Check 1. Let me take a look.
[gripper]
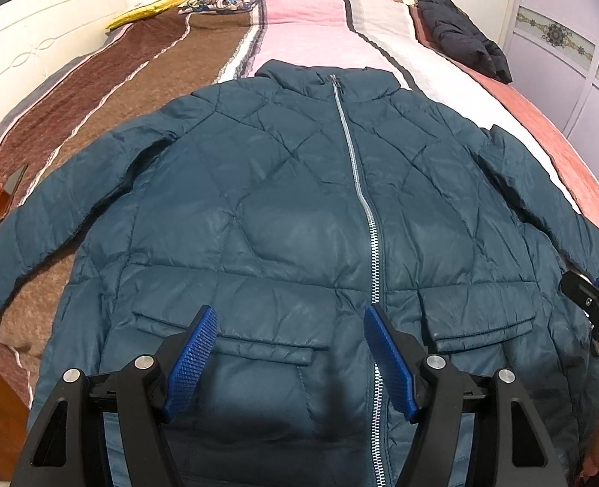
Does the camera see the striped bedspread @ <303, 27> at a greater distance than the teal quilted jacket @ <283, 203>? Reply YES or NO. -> YES
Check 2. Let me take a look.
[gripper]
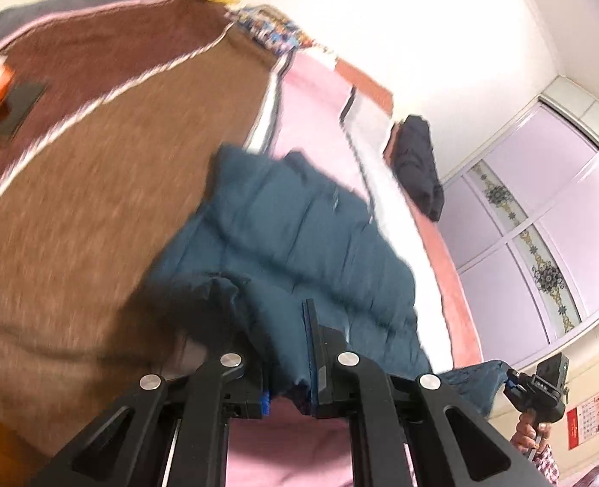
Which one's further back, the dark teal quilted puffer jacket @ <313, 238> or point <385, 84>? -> Point <385, 84>
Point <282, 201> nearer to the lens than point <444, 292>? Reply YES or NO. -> YES
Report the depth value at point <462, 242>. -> 69.0 inches
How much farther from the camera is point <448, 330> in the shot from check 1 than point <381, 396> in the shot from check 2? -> 4.6 inches
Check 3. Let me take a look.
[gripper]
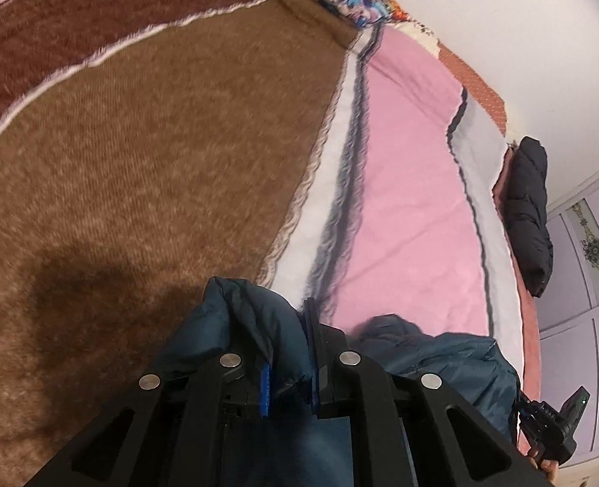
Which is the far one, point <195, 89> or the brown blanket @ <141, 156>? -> Point <195, 89>
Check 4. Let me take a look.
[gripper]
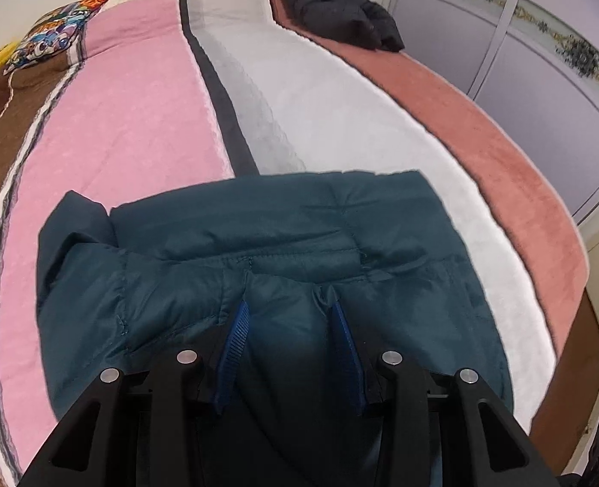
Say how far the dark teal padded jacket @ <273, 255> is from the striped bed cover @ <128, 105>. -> 15.9 inches
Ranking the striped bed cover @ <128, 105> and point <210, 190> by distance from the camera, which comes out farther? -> The striped bed cover @ <128, 105>
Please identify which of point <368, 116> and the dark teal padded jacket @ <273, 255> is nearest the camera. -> The dark teal padded jacket @ <273, 255>
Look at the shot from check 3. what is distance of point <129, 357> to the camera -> 4.7 inches
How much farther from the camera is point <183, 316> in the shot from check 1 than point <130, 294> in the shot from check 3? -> 1.3 inches
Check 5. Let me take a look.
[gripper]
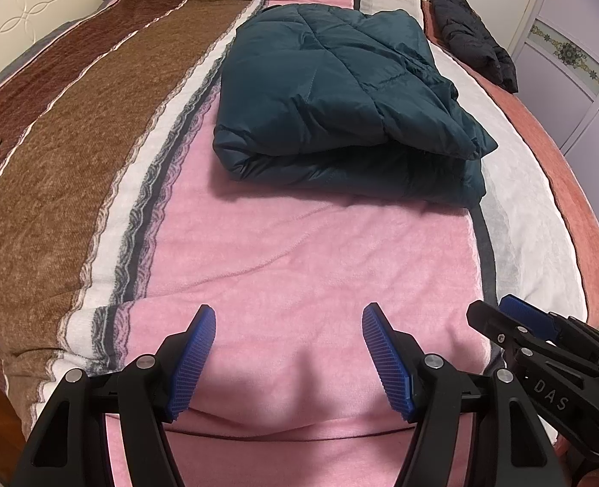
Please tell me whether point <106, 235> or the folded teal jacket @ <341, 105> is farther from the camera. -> Point <106, 235>
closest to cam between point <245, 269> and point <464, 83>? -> Point <245, 269>
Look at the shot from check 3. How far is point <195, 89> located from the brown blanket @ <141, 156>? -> 4.4 inches
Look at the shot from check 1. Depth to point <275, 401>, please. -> 6.0 inches
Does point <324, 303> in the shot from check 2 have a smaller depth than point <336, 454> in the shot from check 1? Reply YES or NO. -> NO
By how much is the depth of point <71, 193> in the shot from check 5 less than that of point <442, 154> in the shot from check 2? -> 66.8 inches
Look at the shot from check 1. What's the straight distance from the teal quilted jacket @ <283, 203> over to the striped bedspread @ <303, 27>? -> 37.8 inches
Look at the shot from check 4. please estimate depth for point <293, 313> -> 4.8 inches
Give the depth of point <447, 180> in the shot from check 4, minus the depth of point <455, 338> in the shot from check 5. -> 4.7 inches
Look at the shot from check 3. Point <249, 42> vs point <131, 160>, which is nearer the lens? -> Point <131, 160>
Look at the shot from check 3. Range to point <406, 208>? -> 13.3 inches
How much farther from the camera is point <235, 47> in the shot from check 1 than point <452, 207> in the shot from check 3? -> 5.2 inches
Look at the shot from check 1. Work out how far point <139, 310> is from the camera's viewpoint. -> 6.5 inches
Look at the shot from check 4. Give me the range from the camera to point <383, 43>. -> 24.6 inches
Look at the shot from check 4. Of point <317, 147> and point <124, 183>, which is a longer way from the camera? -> Point <317, 147>
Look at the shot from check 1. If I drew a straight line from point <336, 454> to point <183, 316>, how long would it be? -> 5.6 inches
